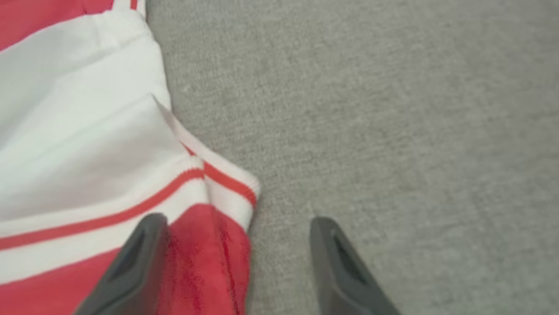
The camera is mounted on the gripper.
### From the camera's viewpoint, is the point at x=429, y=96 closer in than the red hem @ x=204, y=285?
Nope

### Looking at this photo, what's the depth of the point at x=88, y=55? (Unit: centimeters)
Approx. 16.6 cm

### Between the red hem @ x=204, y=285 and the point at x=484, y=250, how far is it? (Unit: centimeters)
Approx. 7.0 cm

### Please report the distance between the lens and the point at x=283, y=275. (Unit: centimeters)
Approx. 10.3 cm

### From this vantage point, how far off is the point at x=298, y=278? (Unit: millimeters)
Approx. 102 mm

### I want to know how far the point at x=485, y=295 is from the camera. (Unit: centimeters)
Approx. 9.5 cm

